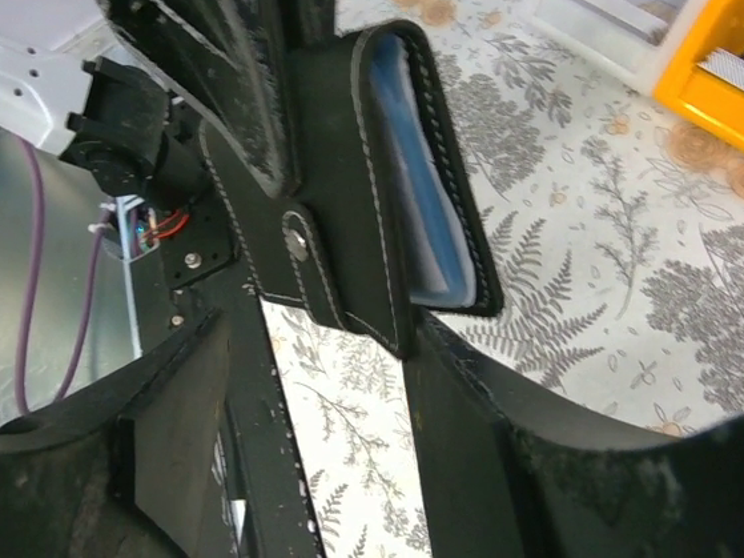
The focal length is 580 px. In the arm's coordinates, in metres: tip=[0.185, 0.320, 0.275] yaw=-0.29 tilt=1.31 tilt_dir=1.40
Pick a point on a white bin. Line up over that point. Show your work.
White bin: pixel (599, 19)
Spot straight below the gripper: (342, 333)
Gap right in the picture ≈ 0.111 m
Gap up in the picture ≈ 0.253 m
Picture right, in the arm's axes = (cos(yaw), sin(yaw)) = (cos(-0.29), sin(-0.29)) = (0.958, -0.286)
Picture up, in the arm's axes = (-sin(yaw), cos(yaw)) = (0.286, 0.958)
Move = gap right × picture right + gap up × picture up = 0.111 × (0.958, -0.286) + 0.253 × (0.286, 0.958) = (0.179, 0.211) m
New position = tip + move = (0.185, 0.320) + (0.179, 0.211) = (0.364, 0.531) m
Length of the move = √(0.179² + 0.211²) = 0.277 m
Lined up already (within 0.02 m)? 0.277 ≥ 0.02, so no
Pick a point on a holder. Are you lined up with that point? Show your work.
Holder: pixel (354, 184)
Spot straight below the gripper: (342, 333)
Gap right in the picture ≈ 0.019 m
Gap up in the picture ≈ 0.025 m
Picture right, in the arm's axes = (cos(yaw), sin(yaw)) = (cos(-0.29), sin(-0.29)) = (0.958, -0.286)
Picture up, in the arm's axes = (-sin(yaw), cos(yaw)) = (0.286, 0.958)
Move = gap right × picture right + gap up × picture up = 0.019 × (0.958, -0.286) + 0.025 × (0.286, 0.958) = (0.025, 0.019) m
New position = tip + move = (0.185, 0.320) + (0.025, 0.019) = (0.210, 0.339) m
Length of the move = √(0.025² + 0.019²) = 0.031 m
Lined up (within 0.02 m)? 0.031 ≥ 0.02, so no
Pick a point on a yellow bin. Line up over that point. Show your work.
Yellow bin: pixel (739, 19)
Spot straight below the gripper: (342, 333)
Gap right in the picture ≈ 0.182 m
Gap up in the picture ≈ 0.221 m
Picture right, in the arm's axes = (cos(yaw), sin(yaw)) = (cos(-0.29), sin(-0.29)) = (0.958, -0.286)
Picture up, in the arm's axes = (-sin(yaw), cos(yaw)) = (0.286, 0.958)
Move = gap right × picture right + gap up × picture up = 0.182 × (0.958, -0.286) + 0.221 × (0.286, 0.958) = (0.238, 0.160) m
New position = tip + move = (0.185, 0.320) + (0.238, 0.160) = (0.423, 0.480) m
Length of the move = √(0.238² + 0.160²) = 0.287 m
Lined up already (within 0.02 m)? 0.287 ≥ 0.02, so no
